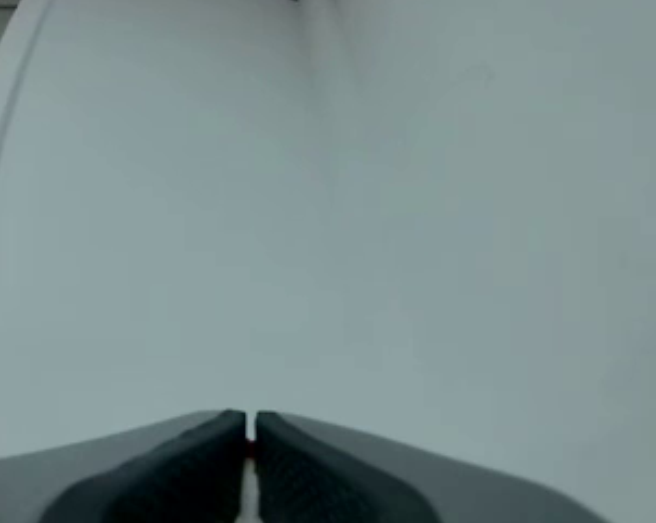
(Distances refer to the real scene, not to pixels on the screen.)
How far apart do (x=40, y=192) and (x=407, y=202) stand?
0.855 meters

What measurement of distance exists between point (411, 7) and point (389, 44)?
0.376ft

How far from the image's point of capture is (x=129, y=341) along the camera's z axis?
1.930 ft

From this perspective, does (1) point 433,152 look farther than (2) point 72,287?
Yes

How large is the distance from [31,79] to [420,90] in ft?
3.285

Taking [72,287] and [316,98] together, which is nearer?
[72,287]

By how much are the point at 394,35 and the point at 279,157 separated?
1.533 ft

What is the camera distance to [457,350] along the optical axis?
64.9 cm

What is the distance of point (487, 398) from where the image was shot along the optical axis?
0.587 meters

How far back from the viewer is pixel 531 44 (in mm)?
508

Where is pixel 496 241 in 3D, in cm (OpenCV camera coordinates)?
(31.2, -3.5, 59.7)

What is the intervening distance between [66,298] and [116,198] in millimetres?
253

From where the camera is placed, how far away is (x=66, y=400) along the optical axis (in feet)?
1.625

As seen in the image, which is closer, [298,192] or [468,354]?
[468,354]

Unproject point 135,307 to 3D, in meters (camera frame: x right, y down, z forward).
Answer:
(-0.402, 0.101, 0.610)

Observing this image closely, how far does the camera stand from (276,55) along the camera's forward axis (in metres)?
0.986

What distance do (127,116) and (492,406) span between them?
1.040 metres

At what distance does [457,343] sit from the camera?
65.2cm

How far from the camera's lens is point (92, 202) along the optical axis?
604 mm

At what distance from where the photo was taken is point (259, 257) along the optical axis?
78.2 centimetres

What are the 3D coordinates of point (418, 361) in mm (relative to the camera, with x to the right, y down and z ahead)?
(203, 219, 722)
